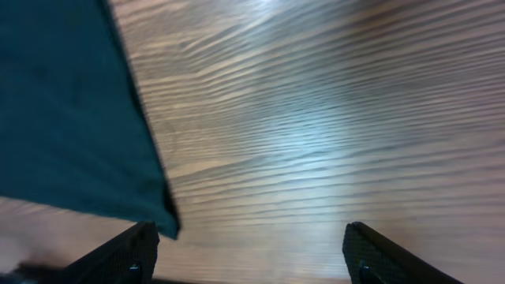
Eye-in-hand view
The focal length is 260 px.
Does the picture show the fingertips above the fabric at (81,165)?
nope

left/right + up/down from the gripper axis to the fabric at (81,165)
17.1 centimeters left, then 5.8 centimeters down

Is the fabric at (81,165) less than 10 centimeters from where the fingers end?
nope

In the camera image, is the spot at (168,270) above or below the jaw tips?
below

